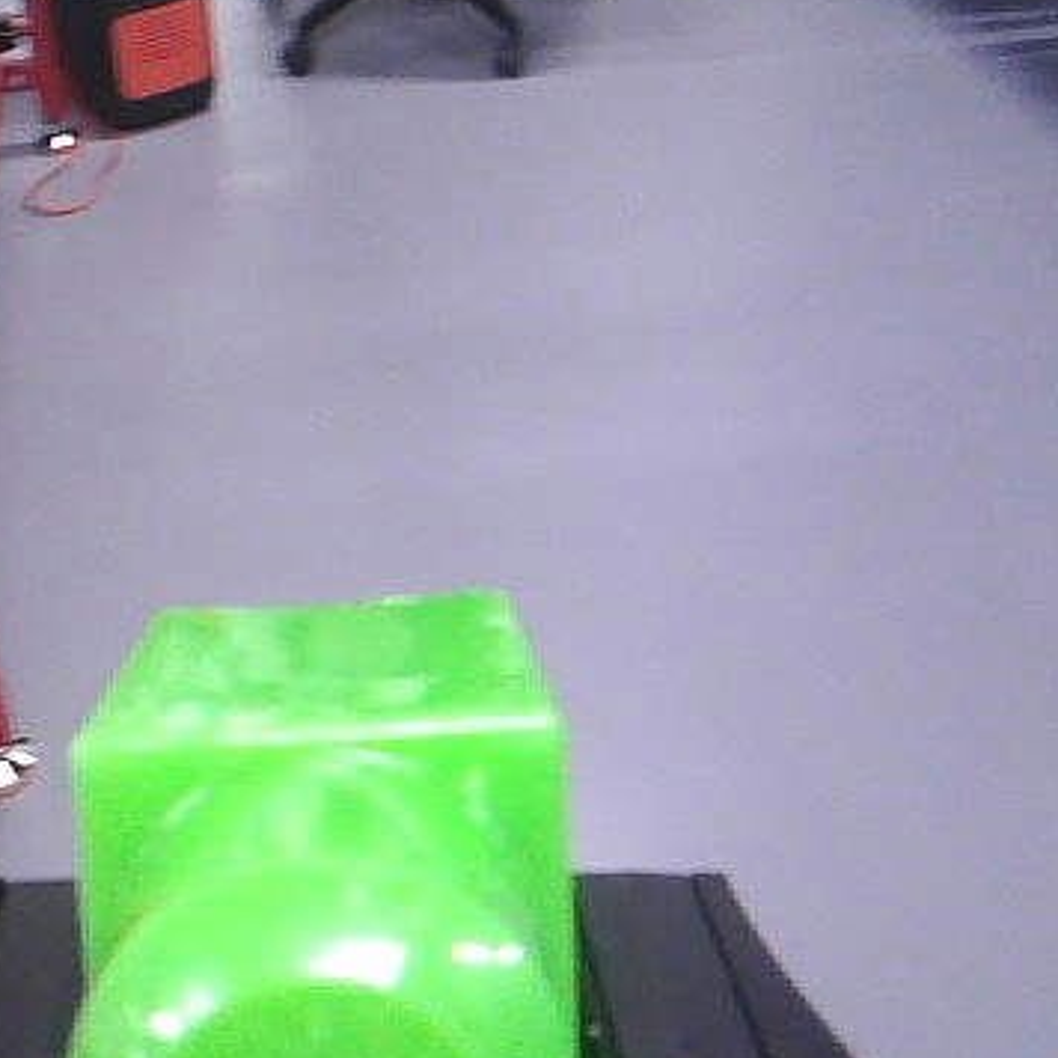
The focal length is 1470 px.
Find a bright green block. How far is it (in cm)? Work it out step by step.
Pixel: (319, 800)
Edge pixels: (84, 964), (578, 964)
Apparent size = 578 - 84 = 494 px
Actual size ≈ 3.3 cm
Depth = focal length * actual size / apparent size = 1470 * 3.3 / 494 = 9.8 cm
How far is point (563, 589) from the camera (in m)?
1.676
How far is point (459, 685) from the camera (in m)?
0.105
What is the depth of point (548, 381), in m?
1.969
